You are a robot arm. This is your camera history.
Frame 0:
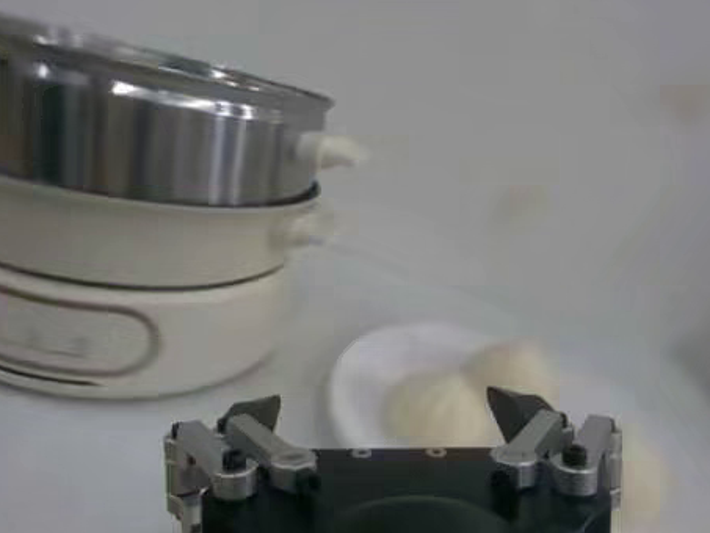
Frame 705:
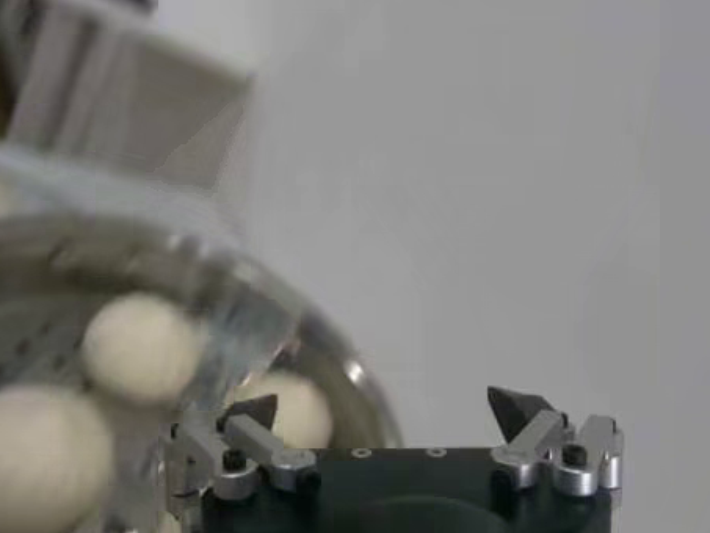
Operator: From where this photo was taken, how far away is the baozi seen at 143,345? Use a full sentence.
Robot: The estimated depth of the baozi seen at 143,345 from the camera is 34.4 cm.
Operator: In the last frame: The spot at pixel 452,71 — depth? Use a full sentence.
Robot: The camera is separated from the spot at pixel 452,71 by 62.0 cm.
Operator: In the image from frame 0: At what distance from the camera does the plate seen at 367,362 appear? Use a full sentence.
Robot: From where the picture was taken, the plate seen at 367,362 is about 46.1 cm away.
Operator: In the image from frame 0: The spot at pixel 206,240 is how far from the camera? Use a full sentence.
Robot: The distance between the camera and the spot at pixel 206,240 comes out to 33.5 cm.
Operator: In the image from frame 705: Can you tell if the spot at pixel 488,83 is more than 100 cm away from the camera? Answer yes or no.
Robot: No
